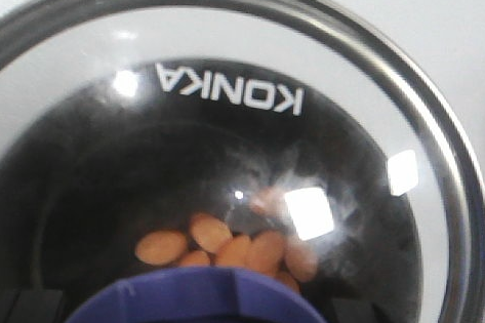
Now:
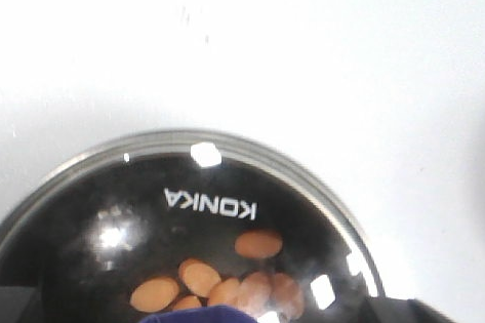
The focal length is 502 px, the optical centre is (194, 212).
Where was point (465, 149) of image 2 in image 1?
out of view
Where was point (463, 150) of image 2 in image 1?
out of view
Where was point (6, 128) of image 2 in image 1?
hidden
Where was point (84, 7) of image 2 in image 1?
out of view
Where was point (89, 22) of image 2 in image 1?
out of view
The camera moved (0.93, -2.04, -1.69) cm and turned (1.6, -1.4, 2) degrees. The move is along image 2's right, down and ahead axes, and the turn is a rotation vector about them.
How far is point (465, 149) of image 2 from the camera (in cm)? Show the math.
Match in image 1: out of view, so can't triangulate
Depth ≈ 30.0 cm
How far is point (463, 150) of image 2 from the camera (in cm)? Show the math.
Match in image 1: out of view, so can't triangulate
Depth ≈ 30.0 cm
